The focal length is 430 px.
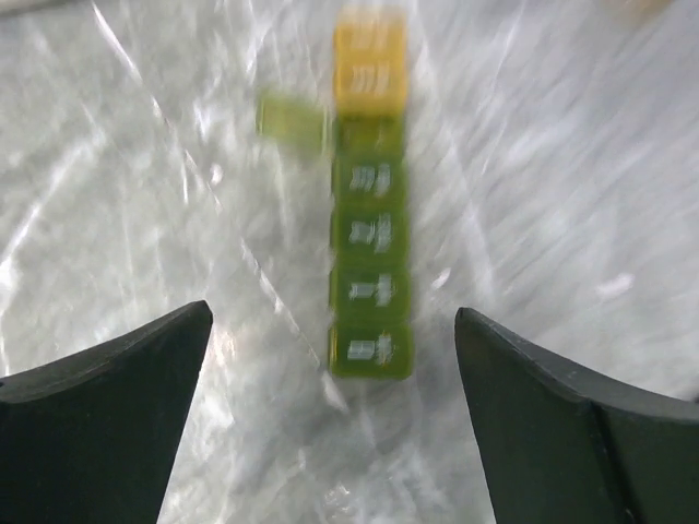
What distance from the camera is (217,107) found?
0.851 ft

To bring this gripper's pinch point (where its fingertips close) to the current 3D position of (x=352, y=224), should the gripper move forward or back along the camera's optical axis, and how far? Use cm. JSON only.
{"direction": "forward", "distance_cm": 7.5}

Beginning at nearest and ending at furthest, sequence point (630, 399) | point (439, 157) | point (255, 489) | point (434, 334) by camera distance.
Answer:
point (630, 399) → point (255, 489) → point (434, 334) → point (439, 157)

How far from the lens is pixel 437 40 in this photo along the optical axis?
286 mm

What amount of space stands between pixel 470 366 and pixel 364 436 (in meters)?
0.112

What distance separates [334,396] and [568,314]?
14.4cm

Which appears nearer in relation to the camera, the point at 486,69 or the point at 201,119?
the point at 201,119

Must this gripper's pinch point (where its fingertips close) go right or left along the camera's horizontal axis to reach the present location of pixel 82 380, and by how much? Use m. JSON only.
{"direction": "left", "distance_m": 0.045}

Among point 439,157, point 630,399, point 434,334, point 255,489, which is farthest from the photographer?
point 439,157

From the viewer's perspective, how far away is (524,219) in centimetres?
26.1

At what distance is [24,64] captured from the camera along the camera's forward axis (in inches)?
10.00

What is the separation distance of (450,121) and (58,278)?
246mm

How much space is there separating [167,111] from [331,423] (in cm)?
20.4

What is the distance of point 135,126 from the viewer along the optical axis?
252mm

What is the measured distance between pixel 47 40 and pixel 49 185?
3.76 inches

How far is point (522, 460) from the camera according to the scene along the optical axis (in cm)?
9.2

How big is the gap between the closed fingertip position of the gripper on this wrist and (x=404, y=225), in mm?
93

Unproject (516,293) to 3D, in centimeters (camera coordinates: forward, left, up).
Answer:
(25.0, -9.8, -1.7)

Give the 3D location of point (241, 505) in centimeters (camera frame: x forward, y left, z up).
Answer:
(21.0, 5.3, -12.0)

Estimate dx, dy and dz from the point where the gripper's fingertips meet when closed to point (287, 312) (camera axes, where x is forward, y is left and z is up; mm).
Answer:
(85, 27, -9)

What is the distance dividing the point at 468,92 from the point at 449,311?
146 mm

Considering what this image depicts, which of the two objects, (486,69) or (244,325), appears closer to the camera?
(244,325)

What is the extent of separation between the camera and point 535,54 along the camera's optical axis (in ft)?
0.957

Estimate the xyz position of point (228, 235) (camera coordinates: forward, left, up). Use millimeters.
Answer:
(242, 67, 17)

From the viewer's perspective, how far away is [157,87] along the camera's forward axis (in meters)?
0.259

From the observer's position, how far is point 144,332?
11.4 cm

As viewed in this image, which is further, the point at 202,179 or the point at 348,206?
the point at 202,179
